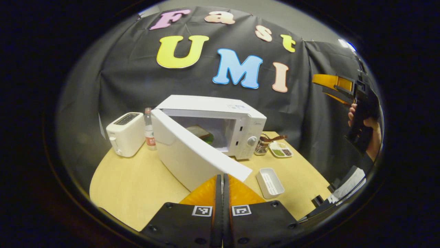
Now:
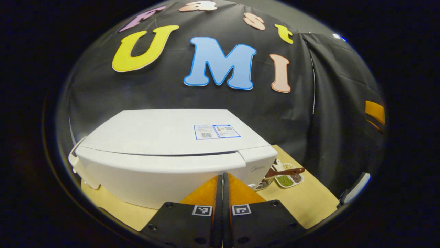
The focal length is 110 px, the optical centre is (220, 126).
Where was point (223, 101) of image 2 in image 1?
[238, 95]
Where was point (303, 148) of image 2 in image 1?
[298, 137]
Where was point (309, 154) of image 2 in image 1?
[303, 143]
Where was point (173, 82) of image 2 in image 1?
[205, 80]
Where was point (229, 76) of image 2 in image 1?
[242, 79]
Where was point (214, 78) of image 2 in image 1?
[232, 79]
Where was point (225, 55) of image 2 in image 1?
[241, 63]
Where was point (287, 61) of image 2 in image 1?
[287, 68]
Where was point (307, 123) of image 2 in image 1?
[301, 117]
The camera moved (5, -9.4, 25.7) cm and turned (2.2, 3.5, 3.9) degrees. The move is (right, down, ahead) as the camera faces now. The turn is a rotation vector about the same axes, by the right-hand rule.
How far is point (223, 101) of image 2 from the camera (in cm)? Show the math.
Same point in image 1: (238, 95)
Lens distortion: too large to triangulate
Estimated depth ≈ 55.3 cm
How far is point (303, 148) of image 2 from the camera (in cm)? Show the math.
Same point in image 1: (298, 137)
Lens distortion: too large to triangulate
Estimated depth ≈ 75.5 cm
